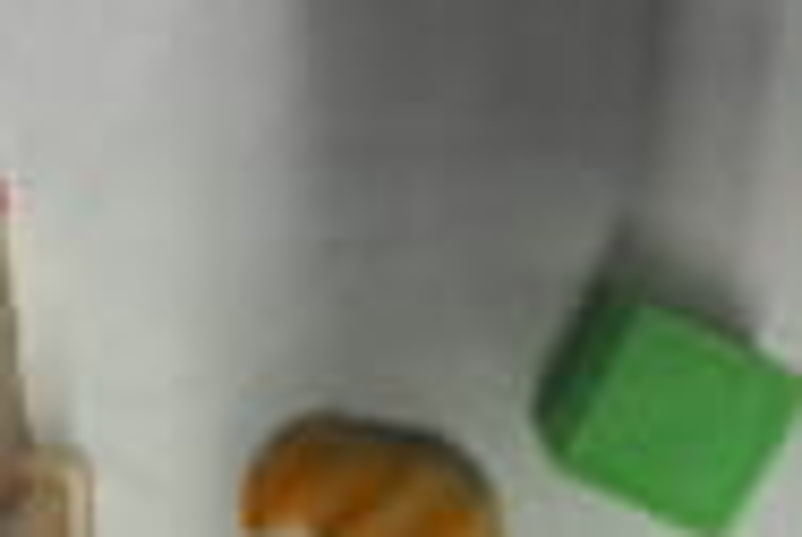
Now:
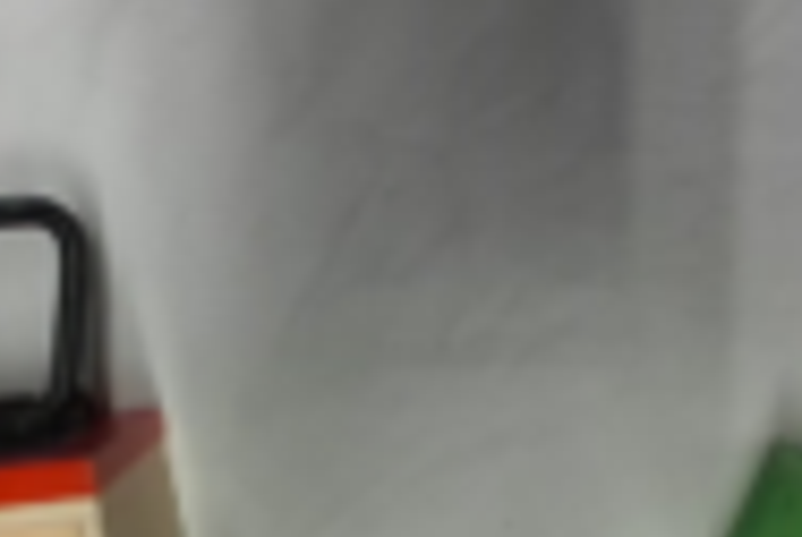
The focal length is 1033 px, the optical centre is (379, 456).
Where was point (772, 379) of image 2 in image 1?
[606, 214]
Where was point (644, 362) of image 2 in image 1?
[482, 183]
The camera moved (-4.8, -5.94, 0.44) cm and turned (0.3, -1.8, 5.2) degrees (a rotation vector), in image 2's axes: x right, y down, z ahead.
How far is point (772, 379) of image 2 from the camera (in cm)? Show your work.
Match in image 1: (606, 214)
Lens distortion: small
Without the rotation = (606, 214) rotated by (-0.3, 1.8, -5.2) degrees = (617, 197)
Disparity in y = 197 − 379 = -182 px
Pixels from centre = 197 − 456 = -259 px
Depth = (focal length × move down − pixels from centre × move ahead) ÷ disparity = (1033 × (-5.94) − (-259) × 0.44) ÷ (-182) = (-6136.02 − (-113.96)) ÷ (-182) = -6022.06 ÷ (-182) = 33.1 cm
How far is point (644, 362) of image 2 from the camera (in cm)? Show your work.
Match in image 1: (482, 183)
Lens distortion: small
Without the rotation = (482, 183) rotated by (-0.3, 1.8, -5.2) degrees = (490, 178)
Disparity in y = 178 − 362 = -184 px
Pixels from centre = 178 − 456 = -278 px
Depth = (focal length × move down − pixels from centre × move ahead) ÷ disparity = (1033 × (-5.94) − (-278) × 0.44) ÷ (-184) = (-6136.02 − (-122.32)) ÷ (-184) = -6013.7 ÷ (-184) = 32.7 cm
